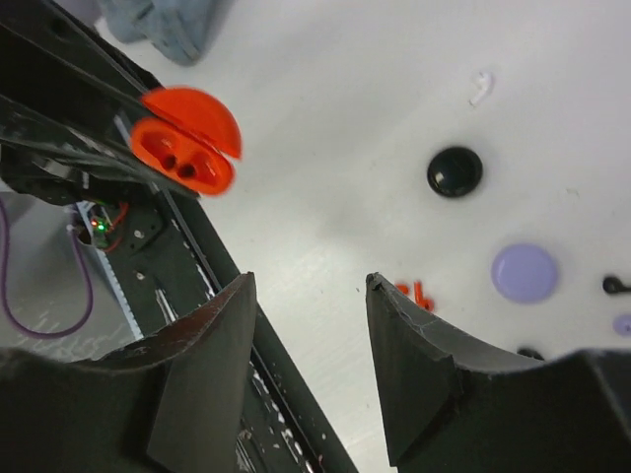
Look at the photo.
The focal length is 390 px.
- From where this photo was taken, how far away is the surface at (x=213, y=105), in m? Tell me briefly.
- Approximately 0.160 m.
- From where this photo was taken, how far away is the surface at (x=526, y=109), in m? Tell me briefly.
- Approximately 0.346 m.
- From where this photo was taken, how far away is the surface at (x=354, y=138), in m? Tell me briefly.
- Approximately 0.404 m.
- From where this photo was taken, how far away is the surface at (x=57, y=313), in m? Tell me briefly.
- Approximately 0.533 m.
